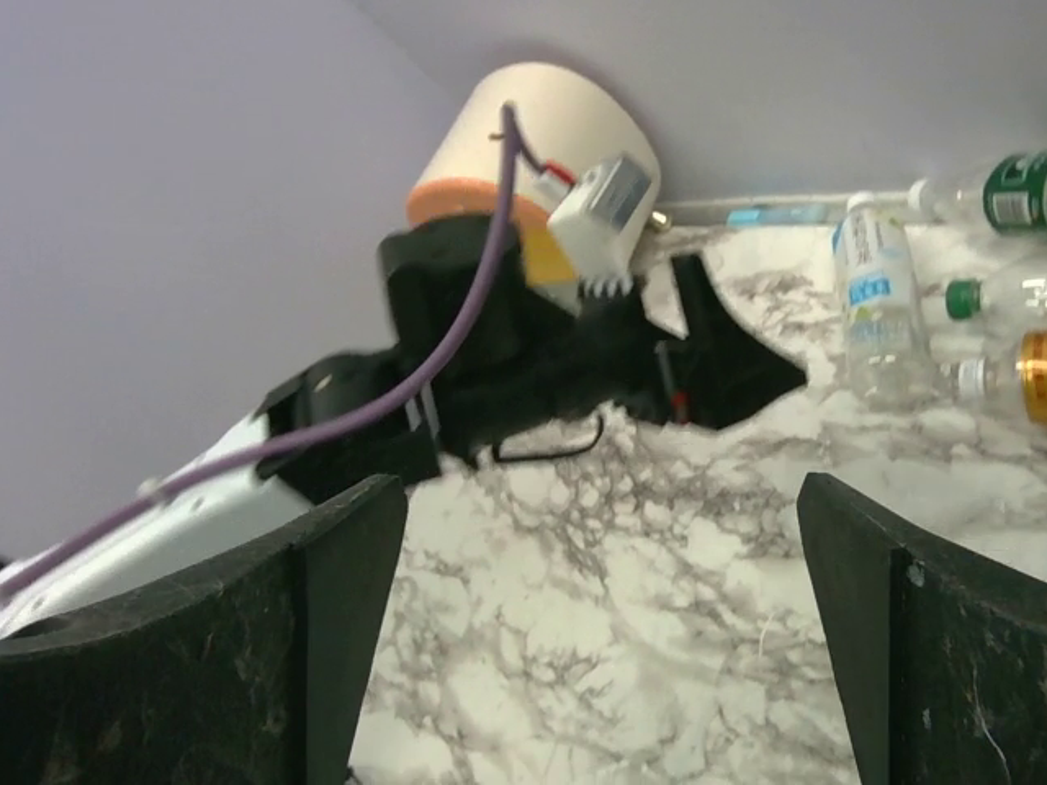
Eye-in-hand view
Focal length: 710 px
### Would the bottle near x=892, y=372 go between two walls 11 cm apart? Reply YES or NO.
YES

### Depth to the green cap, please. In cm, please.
Approximately 54.4 cm

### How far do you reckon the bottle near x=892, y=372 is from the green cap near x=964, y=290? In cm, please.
Approximately 8.2 cm

